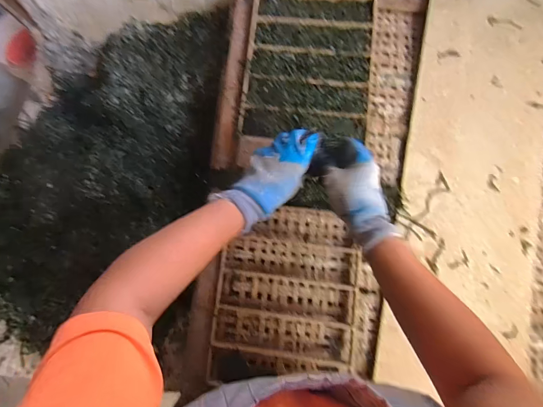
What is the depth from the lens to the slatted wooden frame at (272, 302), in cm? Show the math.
Edge pixels: (213, 296), (360, 296)
Actual span across the view ~ 25.1 cm
Span in pixels = 360 - 213 = 147 px
Focal length ~ 320 px
Distance = focal length * actual span / span in pixels = 320 * 25.1 / 147 = 54.6 cm
